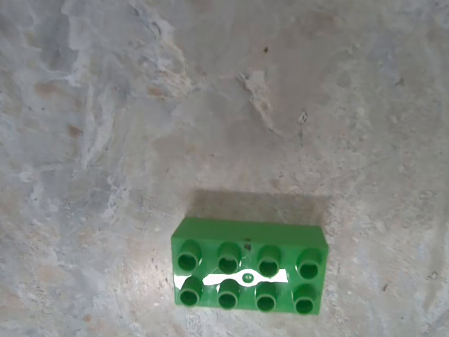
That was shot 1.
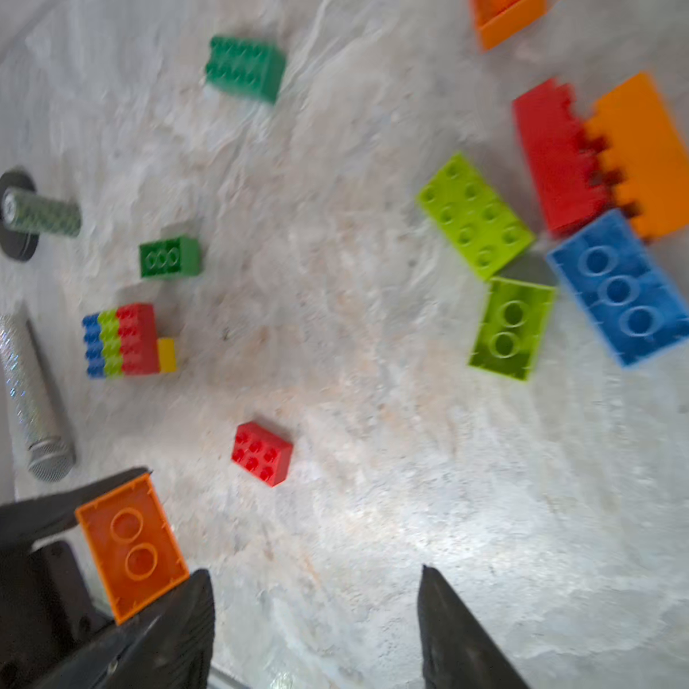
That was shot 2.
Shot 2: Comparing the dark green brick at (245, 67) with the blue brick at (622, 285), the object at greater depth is the dark green brick.
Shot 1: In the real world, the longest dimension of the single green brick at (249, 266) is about 6.3 cm.
